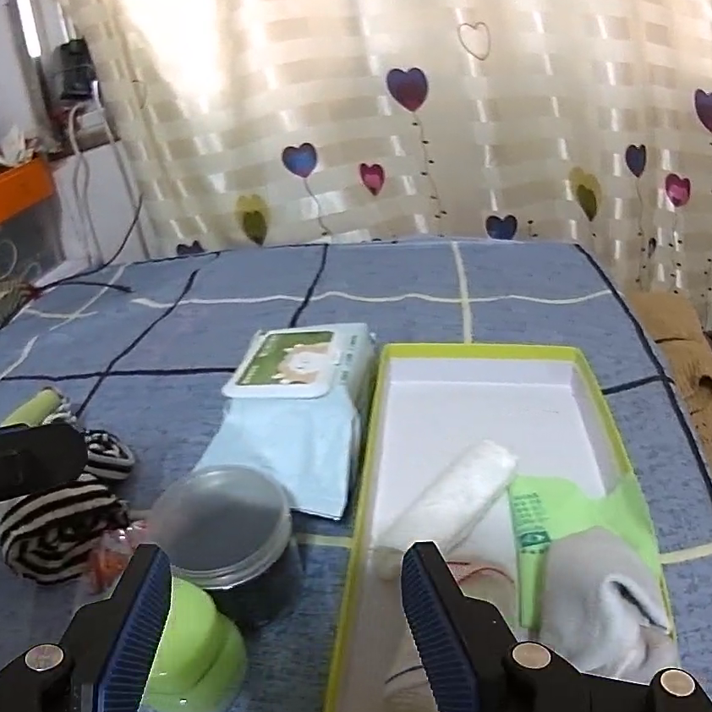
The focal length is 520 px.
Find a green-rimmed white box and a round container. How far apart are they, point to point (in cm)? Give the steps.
Green-rimmed white box: at (535, 400), depth ≈ 35.2 cm
Round container: at (225, 523), depth ≈ 24.3 cm
Difference in the image plane ≈ 22.3 cm
Depth difference = 35.2 - 24.3 = 10.9 cm
Distance = sqrt(difference in the image plane^2 + depth difference^2) = sqrt(22.3^2 + 10.9^2) = 24.8 cm
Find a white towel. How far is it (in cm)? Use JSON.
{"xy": [451, 507], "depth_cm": 24.5}
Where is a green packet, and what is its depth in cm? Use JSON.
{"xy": [549, 507], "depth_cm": 26.6}
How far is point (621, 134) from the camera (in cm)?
48.5
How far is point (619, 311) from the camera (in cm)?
40.8
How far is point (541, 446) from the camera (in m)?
0.315
